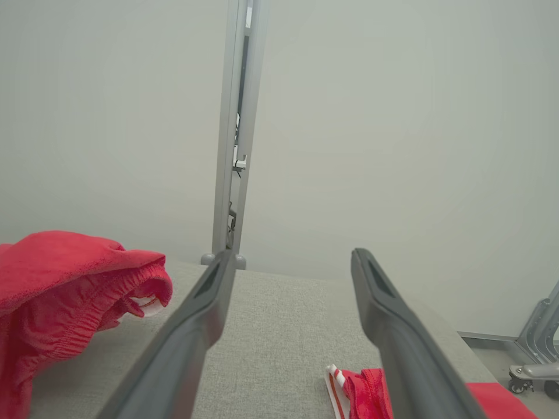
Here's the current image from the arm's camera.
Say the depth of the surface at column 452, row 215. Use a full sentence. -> The z-distance from the camera to the surface at column 452, row 215 is 726 mm.
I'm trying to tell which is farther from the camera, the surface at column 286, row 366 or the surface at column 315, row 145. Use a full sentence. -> Of the surface at column 286, row 366 and the surface at column 315, row 145, the more remote from the camera is the surface at column 315, row 145.
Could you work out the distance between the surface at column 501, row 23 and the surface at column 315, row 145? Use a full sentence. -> The estimated distance from the surface at column 315, row 145 to the surface at column 501, row 23 is 462 mm.
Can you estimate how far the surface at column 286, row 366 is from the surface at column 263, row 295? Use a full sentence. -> The estimated distance from the surface at column 286, row 366 to the surface at column 263, row 295 is 127 mm.
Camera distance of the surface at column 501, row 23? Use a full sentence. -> From the lens, the surface at column 501, row 23 is about 599 mm away.
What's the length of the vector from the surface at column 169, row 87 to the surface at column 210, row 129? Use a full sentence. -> As the crow flies, the surface at column 169, row 87 to the surface at column 210, row 129 is 114 mm.
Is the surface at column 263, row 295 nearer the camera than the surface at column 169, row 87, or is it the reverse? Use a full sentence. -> The surface at column 263, row 295 and the surface at column 169, row 87 differ in depth, and the closer of them is the surface at column 263, row 295.
